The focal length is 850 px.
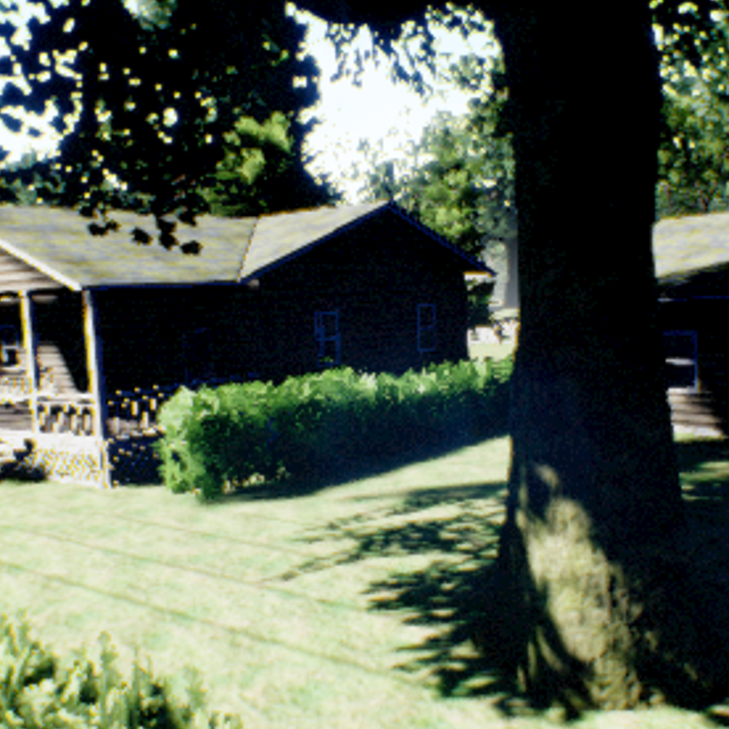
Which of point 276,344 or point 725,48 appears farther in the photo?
point 725,48

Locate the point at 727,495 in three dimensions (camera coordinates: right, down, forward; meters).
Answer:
(6.67, 2.40, 15.26)

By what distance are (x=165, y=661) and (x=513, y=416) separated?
4810 mm

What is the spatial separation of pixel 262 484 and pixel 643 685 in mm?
11658

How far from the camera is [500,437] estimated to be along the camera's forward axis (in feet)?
74.2

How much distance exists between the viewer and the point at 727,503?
48.3 ft

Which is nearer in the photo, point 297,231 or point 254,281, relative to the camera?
point 254,281

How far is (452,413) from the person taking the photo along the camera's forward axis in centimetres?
2225

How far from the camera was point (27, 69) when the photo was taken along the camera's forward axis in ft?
29.3

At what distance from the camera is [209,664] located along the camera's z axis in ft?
30.8

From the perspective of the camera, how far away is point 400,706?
8160 millimetres

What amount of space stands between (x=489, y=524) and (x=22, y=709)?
9.74 m

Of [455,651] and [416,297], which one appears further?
[416,297]

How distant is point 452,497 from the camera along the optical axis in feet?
53.3

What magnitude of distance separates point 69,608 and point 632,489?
7.68 metres

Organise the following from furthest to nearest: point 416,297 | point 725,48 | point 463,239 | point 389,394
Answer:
1. point 463,239
2. point 725,48
3. point 416,297
4. point 389,394

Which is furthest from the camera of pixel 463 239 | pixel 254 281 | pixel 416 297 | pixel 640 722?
pixel 463 239

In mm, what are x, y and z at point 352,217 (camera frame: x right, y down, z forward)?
(-287, -4234, 24565)

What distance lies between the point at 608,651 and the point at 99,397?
44.4ft

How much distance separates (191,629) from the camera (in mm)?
10423

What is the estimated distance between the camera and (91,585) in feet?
40.6

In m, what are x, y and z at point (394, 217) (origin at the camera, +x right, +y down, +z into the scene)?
(1.02, -4.60, 26.66)

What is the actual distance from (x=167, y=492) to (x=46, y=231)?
7.43 meters
